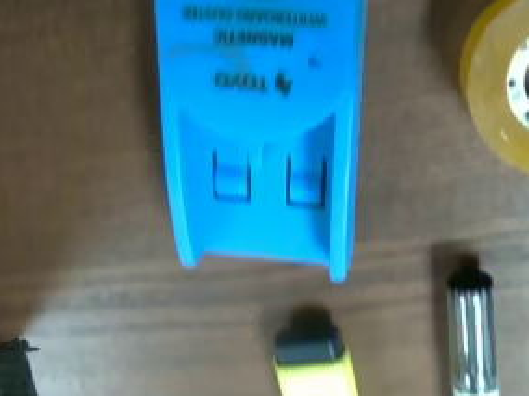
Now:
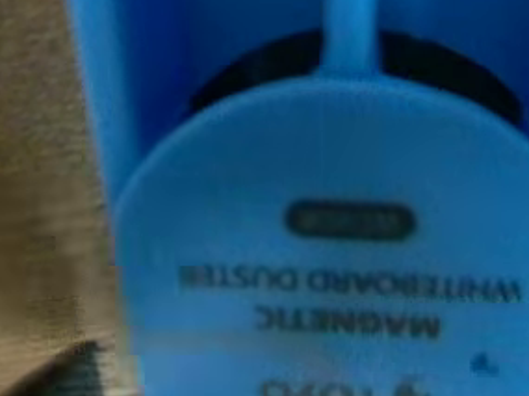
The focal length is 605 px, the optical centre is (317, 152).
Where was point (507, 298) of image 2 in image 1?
[320, 25]
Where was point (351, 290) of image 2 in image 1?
[255, 20]
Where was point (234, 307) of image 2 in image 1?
[205, 30]
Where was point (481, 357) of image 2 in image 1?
[312, 57]
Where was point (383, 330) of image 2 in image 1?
[268, 42]
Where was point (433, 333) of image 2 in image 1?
[290, 44]
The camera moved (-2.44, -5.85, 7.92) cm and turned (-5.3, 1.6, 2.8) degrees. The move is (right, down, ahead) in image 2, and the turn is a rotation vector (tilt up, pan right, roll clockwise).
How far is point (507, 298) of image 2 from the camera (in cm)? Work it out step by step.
Same point in image 1: (320, 25)
Lens distortion: small
Without the rotation = (320, 25) rotated by (5.3, -1.6, -2.8) degrees = (295, -34)
Parallax in y = -34 - 298 = -332 px
Pixels from centre = -34 - 152 = -186 px
Depth = (focal length · move down - pixels from centre · move ahead) / parallax = (605 · (-5.85) - (-186) · 7.92) / (-332) = (-3539.25 - (-1473.12)) / (-332) = -2066.13 / (-332) = 6.2 cm
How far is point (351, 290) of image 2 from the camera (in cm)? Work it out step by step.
Same point in image 1: (255, 20)
Lens distortion: small
Without the rotation = (255, 20) rotated by (5.3, -1.6, -2.8) degrees = (228, -37)
Parallax in y = -37 - 290 = -327 px
Pixels from centre = -37 - 152 = -189 px
Depth = (focal length · move down - pixels from centre · move ahead) / parallax = (605 · (-5.85) - (-189) · 7.92) / (-327) = (-3539.25 - (-1496.88)) / (-327) = -2042.37 / (-327) = 6.2 cm
